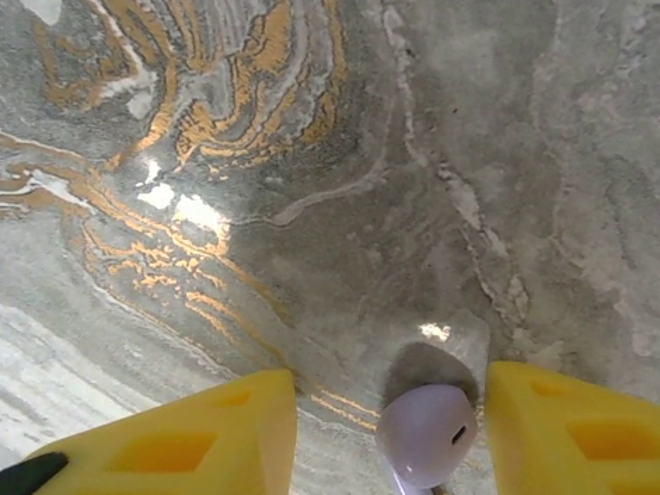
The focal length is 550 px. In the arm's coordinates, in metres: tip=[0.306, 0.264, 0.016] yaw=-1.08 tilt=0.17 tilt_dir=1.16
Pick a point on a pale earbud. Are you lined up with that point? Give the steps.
Pale earbud: pixel (428, 428)
Where the gripper would land: (390, 390)
Gap right in the picture ≈ 0.006 m
Gap up in the picture ≈ -0.003 m
Picture right, in the arm's axes = (cos(yaw), sin(yaw)) = (cos(-1.08), sin(-1.08)) = (0.471, -0.882)
Picture up, in the arm's axes = (-sin(yaw), cos(yaw)) = (0.882, 0.471)
Move = gap right · picture right + gap up · picture up = 0.006 · (0.471, -0.882) + (-0.003) · (0.882, 0.471) = (0.000, -0.007) m
Goal = tip + move = (0.306, 0.264) + (0.000, -0.007) = (0.306, 0.257) m
Length of the move = √(0.000² + (-0.007)²) = 0.007 m
Lined up (within 0.02 m)? 0.007 < 0.02, so yes
